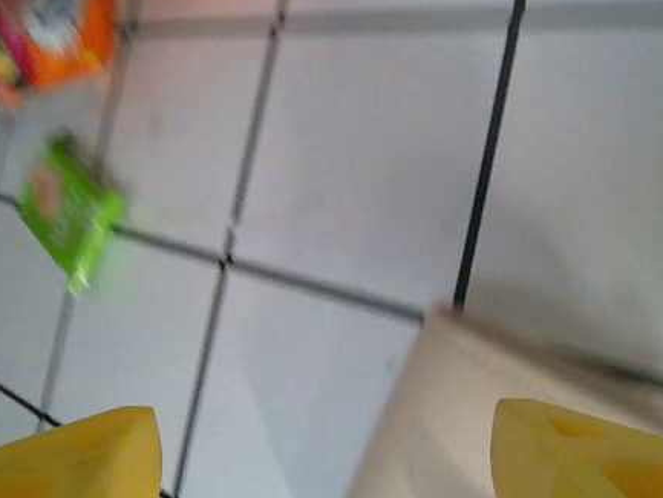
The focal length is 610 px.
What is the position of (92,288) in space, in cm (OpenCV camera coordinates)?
(-11.7, 1.9, 29.3)

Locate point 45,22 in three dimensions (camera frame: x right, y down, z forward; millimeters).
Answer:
(-136, -108, 275)

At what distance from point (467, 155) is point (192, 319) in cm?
13.3

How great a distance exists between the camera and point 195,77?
269 millimetres

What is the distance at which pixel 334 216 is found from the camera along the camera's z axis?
0.726ft

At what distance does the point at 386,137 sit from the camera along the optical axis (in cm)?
21.3

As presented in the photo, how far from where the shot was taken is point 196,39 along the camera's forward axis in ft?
0.89

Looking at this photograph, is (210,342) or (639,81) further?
(210,342)

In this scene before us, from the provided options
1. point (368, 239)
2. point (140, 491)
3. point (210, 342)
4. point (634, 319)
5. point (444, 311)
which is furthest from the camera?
point (210, 342)

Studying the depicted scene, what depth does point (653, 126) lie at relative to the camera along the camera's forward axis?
168mm

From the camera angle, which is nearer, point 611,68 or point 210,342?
point 611,68

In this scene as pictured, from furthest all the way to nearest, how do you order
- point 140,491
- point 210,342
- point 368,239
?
point 210,342 → point 368,239 → point 140,491

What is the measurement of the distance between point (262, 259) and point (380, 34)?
0.10 m

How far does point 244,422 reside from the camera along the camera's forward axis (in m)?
0.23

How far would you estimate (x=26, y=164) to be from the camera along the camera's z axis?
1.110 feet

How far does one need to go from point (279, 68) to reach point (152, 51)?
0.08 meters

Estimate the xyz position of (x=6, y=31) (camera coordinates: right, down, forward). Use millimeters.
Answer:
(-160, -107, 284)

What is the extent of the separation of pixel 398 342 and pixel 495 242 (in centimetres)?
4.6

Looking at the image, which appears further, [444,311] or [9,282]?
[9,282]

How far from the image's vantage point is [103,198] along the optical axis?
0.903 ft

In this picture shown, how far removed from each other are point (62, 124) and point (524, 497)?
313mm

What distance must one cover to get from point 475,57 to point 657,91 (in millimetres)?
56

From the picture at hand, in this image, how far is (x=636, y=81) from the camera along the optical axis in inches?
6.72
